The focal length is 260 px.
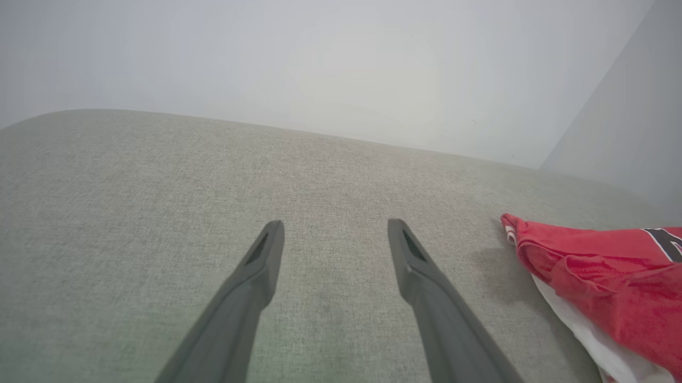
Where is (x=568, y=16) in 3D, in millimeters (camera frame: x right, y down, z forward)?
(447, -331, 495)

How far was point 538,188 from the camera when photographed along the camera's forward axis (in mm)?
370

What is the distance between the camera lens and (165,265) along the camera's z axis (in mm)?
168

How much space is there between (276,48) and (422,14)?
0.270 metres

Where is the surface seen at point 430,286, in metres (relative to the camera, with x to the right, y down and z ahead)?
(0.024, 0.028, 0.071)

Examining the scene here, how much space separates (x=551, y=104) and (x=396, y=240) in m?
0.725

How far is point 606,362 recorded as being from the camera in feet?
0.503

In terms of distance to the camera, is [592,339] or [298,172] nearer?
[592,339]

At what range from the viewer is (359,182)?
0.282 metres

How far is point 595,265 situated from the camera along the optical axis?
0.550 ft

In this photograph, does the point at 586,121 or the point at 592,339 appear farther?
the point at 586,121

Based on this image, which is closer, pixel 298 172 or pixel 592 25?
pixel 298 172

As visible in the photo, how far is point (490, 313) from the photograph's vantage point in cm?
18.3

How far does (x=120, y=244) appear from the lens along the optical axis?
0.174m

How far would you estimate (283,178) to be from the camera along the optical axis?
264mm

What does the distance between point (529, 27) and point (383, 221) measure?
1.777 ft

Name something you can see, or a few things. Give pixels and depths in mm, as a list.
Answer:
- garment (602, 266): 168 mm

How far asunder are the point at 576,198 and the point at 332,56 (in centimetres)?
45.8
